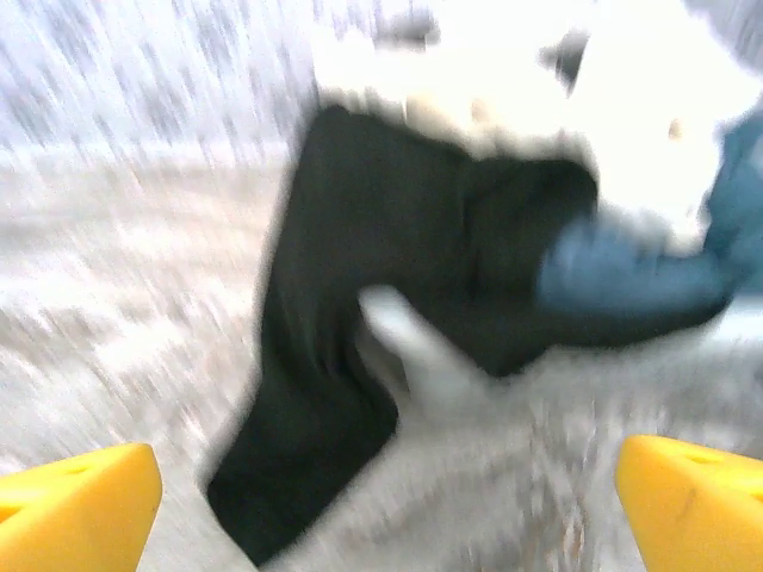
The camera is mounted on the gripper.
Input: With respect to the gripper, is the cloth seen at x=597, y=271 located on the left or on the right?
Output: right
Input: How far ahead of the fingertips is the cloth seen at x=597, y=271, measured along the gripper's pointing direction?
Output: 8.3 centimeters
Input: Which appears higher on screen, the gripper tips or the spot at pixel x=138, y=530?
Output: the gripper tips
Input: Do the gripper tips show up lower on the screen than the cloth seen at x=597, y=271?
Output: yes
